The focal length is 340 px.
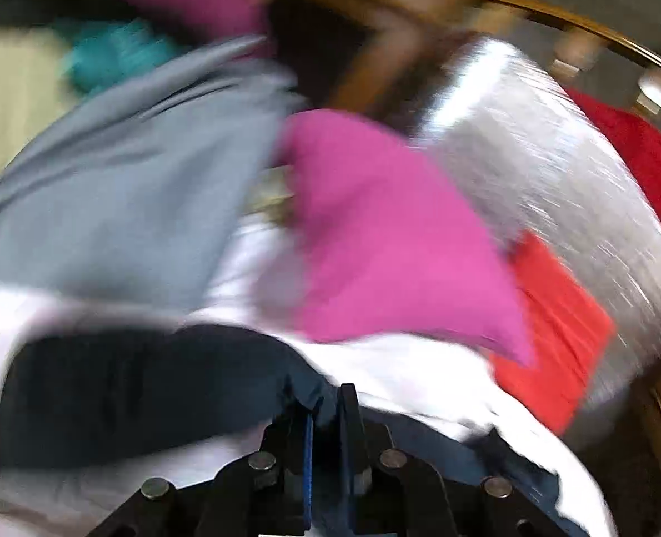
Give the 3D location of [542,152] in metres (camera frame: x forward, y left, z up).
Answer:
(0.639, -0.480, 0.277)

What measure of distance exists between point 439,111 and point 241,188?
22.27 inches

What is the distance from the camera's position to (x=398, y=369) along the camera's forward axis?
36.9 centimetres

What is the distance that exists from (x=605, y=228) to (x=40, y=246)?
0.994m

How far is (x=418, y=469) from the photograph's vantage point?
0.215ft

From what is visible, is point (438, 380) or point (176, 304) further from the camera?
point (438, 380)

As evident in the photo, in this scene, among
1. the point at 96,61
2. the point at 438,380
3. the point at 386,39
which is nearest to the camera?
the point at 96,61

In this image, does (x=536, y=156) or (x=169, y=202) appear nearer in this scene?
(x=169, y=202)

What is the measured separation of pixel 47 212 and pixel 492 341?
453 mm

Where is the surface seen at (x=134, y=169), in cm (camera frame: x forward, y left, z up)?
(26.2, 17.3, 9.3)

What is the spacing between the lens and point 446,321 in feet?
0.984

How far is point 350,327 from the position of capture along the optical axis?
0.254 m

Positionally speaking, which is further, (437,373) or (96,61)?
(437,373)

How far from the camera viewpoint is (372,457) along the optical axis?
7.2cm

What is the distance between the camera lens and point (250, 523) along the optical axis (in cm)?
5.0

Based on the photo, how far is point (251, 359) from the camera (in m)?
0.144

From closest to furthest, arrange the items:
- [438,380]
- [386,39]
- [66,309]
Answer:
[66,309] < [438,380] < [386,39]

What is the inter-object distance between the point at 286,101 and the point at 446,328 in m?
0.321

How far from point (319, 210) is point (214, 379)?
0.175 metres

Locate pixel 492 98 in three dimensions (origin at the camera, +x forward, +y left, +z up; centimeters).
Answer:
(64.0, -36.3, 39.3)

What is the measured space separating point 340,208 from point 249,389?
0.173 metres

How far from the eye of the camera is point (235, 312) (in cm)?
32.3

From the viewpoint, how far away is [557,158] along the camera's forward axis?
629mm
